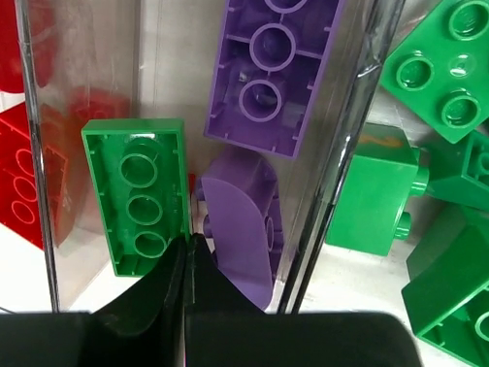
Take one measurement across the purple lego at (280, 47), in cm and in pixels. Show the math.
True size ≈ 3.0 cm
Edges: (221, 35), (327, 58)
Size in the image = √((327 - 221)² + (58 - 35)²) = 108 px
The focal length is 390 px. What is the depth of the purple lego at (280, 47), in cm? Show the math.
Distance from the camera = focal length · true size / size in the image = 390 · 3.0 / 108 = 10.8 cm
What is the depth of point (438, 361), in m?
0.170
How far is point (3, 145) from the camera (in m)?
0.153
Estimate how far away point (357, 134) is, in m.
0.077
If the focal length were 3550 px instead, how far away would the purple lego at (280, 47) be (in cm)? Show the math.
Distance from the camera = focal length · true size / size in the image = 3550 · 3.0 / 108 = 98.6 cm
